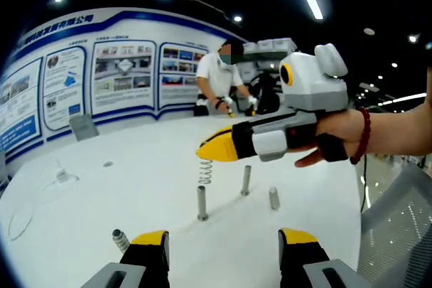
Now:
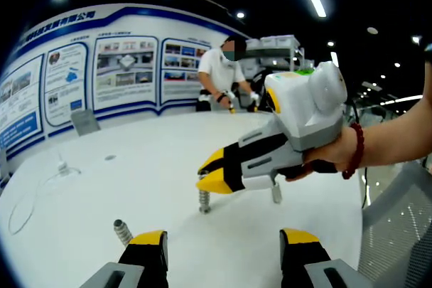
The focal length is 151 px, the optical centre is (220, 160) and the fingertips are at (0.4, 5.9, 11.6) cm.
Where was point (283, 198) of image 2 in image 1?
[280, 204]
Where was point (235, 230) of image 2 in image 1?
[233, 236]
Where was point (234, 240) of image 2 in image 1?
[232, 247]
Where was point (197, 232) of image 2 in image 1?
[195, 238]
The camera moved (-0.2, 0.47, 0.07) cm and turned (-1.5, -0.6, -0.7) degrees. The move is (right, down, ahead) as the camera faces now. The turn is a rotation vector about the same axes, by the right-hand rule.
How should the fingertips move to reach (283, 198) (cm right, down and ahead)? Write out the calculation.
In image 1: (280, 204)
Lens distortion: small
Without the rotation = (280, 204) rotated by (1.5, 0.6, 0.7) degrees = (281, 201)
Shift in y = 201 - 198 = 3 px, too small to triangulate
Estimated depth ~ 25.6 cm
Right of the camera ~ 11.6 cm
Down from the camera ~ 7.0 cm
From the fingertips = (right, down, depth) - fingertips = (11.6, 7.0, 25.6) - (0.4, 5.9, 11.6) = (11.2, 1.1, 14.0) cm
Between the fingers? no
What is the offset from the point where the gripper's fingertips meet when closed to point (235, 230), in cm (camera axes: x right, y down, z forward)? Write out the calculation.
In image 1: (233, 236)
Lens distortion: small
Without the rotation = (233, 236) rotated by (1.5, 0.6, 0.7) degrees = (234, 231)
Shift in x = 234 - 235 = -1 px, too small to triangulate
Estimated depth ~ 19.3 cm
Right of the camera ~ 2.1 cm
Down from the camera ~ 9.6 cm
From the fingertips = (right, down, depth) - fingertips = (2.1, 9.6, 19.3) - (0.4, 5.9, 11.6) = (1.7, 3.7, 7.7) cm
Between the fingers? no
